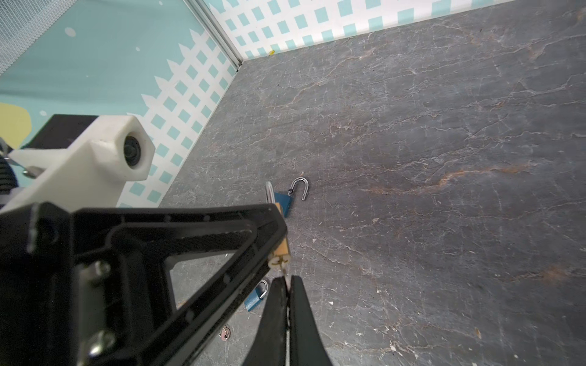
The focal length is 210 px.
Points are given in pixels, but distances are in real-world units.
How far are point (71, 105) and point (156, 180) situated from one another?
0.240 m

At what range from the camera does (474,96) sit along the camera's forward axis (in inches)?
11.04

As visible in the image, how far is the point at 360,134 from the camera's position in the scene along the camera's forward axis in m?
0.342

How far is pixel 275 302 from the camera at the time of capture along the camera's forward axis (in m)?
0.075

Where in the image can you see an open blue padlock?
[284,201]

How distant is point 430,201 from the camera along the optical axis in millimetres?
251

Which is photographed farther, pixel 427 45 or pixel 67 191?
pixel 427 45

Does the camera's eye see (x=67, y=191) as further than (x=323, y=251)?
No

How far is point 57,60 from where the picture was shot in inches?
16.86

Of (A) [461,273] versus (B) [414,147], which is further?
(B) [414,147]

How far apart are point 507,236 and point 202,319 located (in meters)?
0.285

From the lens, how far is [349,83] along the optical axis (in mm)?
405

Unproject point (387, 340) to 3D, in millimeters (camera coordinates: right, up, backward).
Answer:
(104, -162, -214)

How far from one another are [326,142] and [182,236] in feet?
1.022

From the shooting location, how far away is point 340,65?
44.4 cm

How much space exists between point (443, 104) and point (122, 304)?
38.7 cm

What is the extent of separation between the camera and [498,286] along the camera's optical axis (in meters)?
0.194

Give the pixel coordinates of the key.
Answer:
(285, 271)

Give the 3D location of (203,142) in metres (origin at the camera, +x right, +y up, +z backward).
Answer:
(-0.242, 0.086, -0.583)
